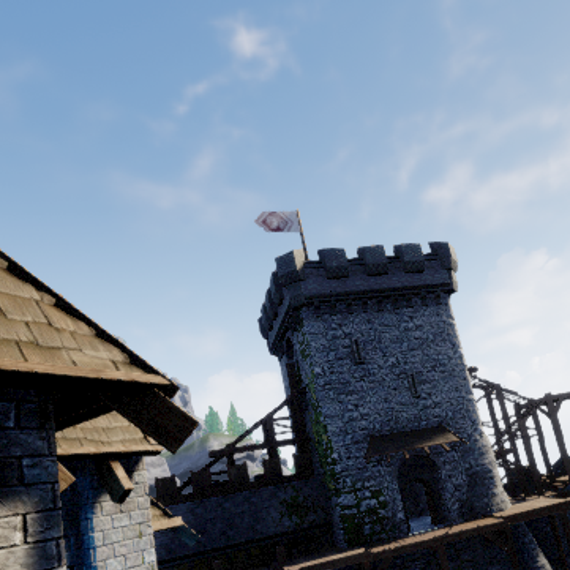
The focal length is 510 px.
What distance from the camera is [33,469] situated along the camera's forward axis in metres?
3.44

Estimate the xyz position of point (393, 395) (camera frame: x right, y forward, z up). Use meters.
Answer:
(6.53, 28.62, -6.58)

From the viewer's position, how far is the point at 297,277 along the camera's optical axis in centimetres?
3001

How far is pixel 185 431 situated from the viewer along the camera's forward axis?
149 inches

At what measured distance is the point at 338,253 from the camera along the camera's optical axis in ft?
101

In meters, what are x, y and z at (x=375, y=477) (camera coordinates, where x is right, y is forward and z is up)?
(5.08, 26.43, -10.77)

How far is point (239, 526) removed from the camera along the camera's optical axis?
2595 centimetres

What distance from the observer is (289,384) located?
1353 inches

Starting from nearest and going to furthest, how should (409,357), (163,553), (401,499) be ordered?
(163,553) < (401,499) < (409,357)

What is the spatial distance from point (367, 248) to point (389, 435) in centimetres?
1136

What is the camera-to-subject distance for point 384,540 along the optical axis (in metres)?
25.1

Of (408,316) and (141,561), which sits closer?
(141,561)

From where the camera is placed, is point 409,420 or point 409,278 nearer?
point 409,420

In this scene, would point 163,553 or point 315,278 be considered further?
point 315,278

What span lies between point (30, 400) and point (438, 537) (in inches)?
957

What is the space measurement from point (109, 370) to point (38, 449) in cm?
71

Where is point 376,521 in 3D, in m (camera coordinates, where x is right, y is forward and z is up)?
(5.03, 25.41, -12.92)

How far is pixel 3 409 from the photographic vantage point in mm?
3468

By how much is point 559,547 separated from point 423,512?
31.6ft

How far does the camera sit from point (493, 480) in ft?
88.7

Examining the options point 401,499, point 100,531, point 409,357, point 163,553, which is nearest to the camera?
point 100,531

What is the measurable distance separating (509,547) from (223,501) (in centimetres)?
1530

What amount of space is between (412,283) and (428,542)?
15454 millimetres
